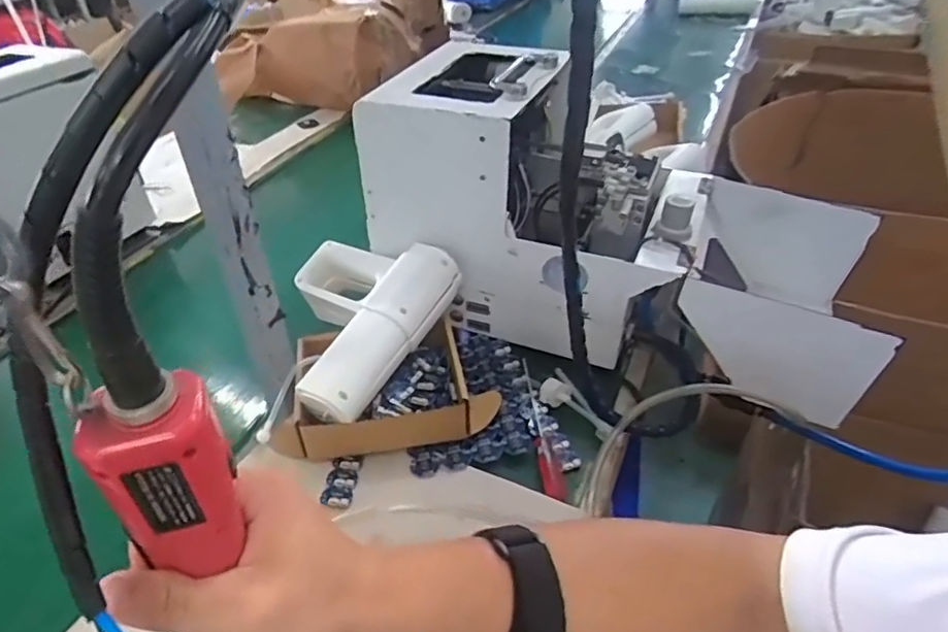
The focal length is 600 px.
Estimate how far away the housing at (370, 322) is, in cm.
63.1
